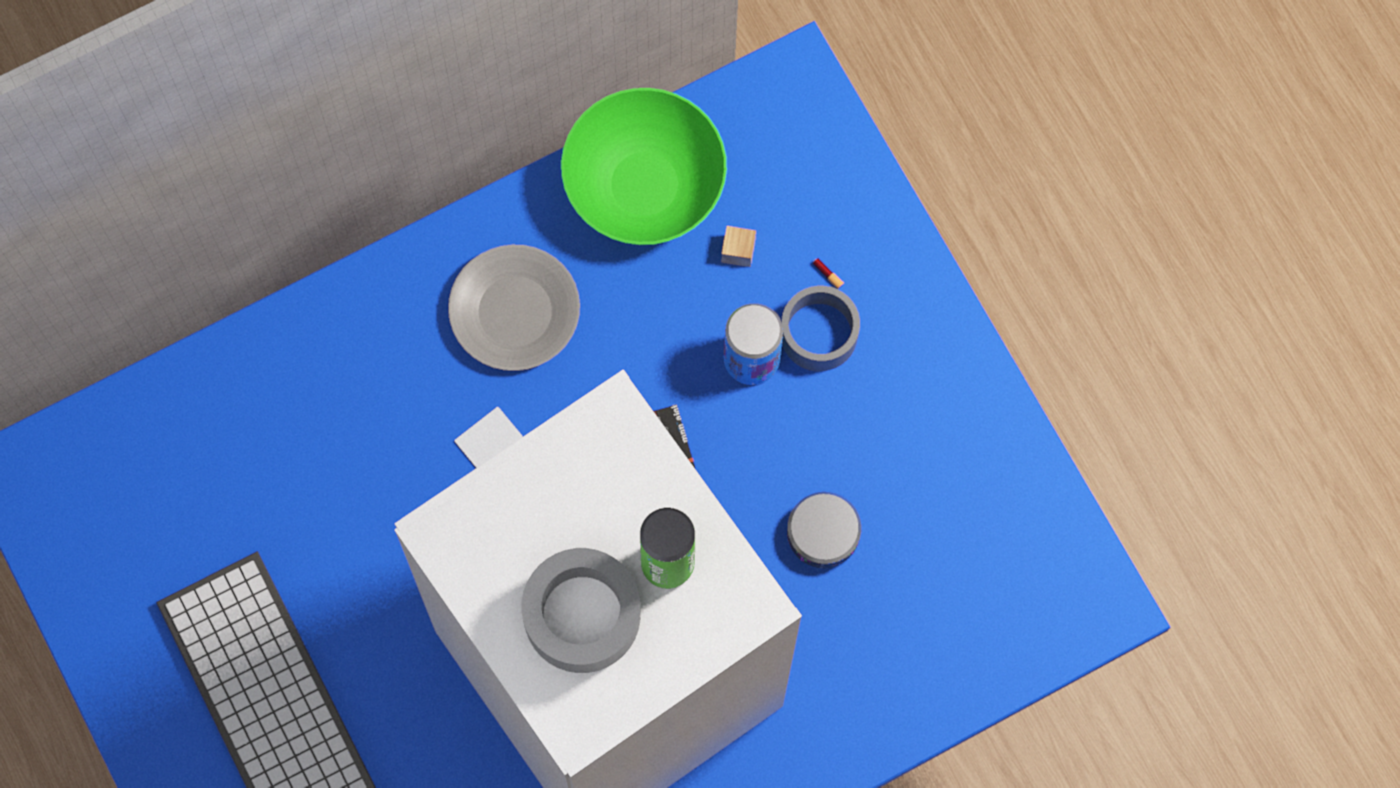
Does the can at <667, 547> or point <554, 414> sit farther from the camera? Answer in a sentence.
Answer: Point <554, 414> is deeper.
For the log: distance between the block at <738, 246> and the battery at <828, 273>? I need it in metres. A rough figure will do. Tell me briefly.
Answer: Roughly 0.1 meters.
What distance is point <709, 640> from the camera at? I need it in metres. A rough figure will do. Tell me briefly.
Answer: 3.0 meters or so.
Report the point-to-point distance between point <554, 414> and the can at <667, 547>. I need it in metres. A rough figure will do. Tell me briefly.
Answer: About 0.8 meters apart.
